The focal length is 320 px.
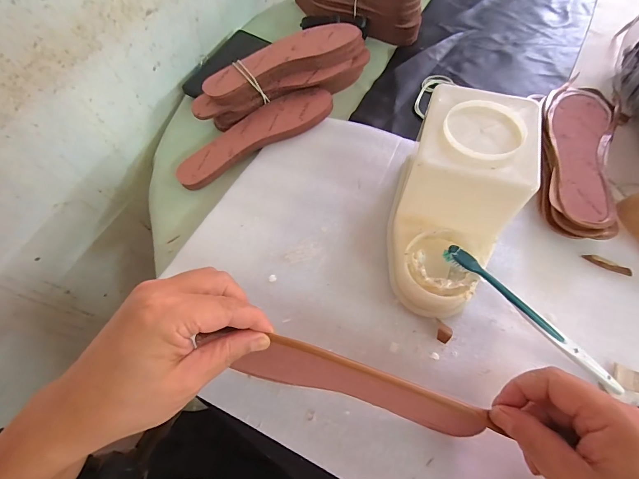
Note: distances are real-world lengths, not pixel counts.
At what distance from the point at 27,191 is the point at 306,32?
0.426 meters

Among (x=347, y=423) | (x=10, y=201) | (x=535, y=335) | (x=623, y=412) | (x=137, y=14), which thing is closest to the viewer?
(x=623, y=412)

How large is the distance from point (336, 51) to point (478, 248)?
33.5 cm

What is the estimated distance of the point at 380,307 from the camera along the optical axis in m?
0.321

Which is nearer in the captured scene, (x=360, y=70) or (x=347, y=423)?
(x=347, y=423)

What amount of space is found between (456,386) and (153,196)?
427 millimetres

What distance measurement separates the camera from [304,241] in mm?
356

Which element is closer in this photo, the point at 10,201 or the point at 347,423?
the point at 347,423

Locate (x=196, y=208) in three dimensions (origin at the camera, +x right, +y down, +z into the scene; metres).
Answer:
(-0.159, -0.040, 0.416)

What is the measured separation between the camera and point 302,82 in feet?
1.507

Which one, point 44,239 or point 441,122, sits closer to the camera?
point 441,122

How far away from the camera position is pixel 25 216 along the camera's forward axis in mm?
392

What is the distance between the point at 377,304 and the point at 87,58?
445 mm

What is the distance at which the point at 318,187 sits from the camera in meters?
0.391

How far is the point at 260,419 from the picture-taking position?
277 millimetres

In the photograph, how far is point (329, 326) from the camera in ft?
1.032

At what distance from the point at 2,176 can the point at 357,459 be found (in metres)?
0.463

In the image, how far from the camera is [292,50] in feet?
1.497

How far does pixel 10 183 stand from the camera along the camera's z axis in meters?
0.365

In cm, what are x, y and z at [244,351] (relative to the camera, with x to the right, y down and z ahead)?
(-5.4, 8.1, 23.3)

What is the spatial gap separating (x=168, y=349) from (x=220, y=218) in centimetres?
20.8

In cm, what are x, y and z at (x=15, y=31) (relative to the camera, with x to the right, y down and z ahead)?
(-30.2, -20.7, 32.1)

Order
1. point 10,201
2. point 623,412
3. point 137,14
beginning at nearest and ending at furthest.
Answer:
point 623,412 → point 10,201 → point 137,14
